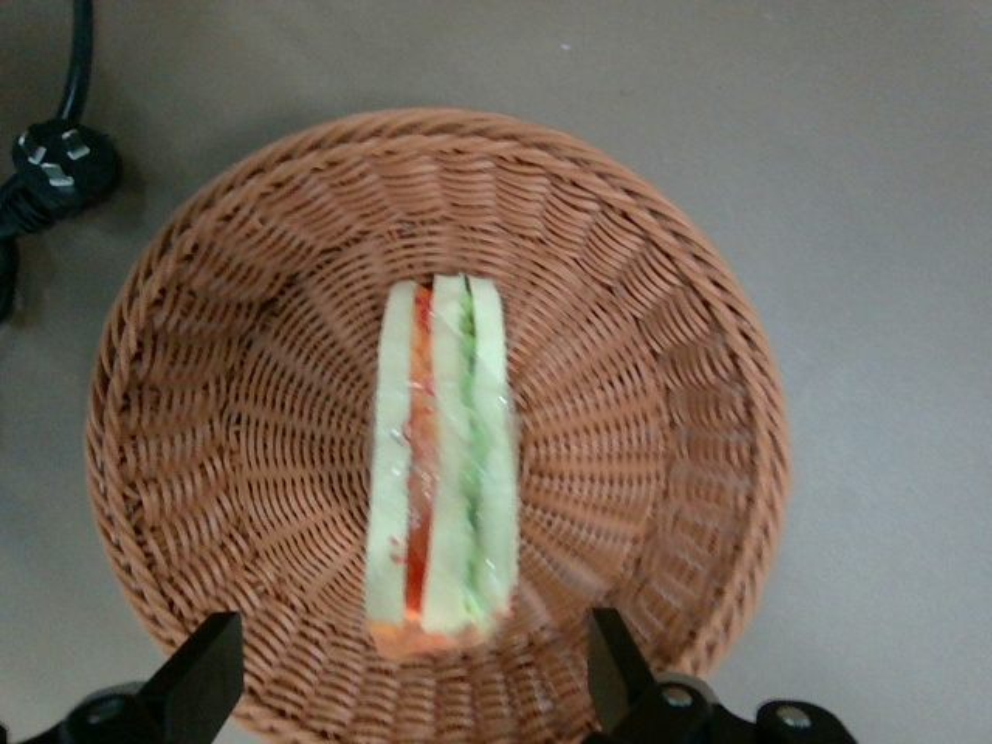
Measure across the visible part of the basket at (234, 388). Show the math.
Actual size: about 28.6 cm
Opposite edges: (87, 426), (786, 426)
Size in the image = 786 - 87 = 699 px
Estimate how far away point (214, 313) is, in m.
0.264
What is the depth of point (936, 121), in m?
0.270
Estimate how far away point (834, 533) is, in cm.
30.3
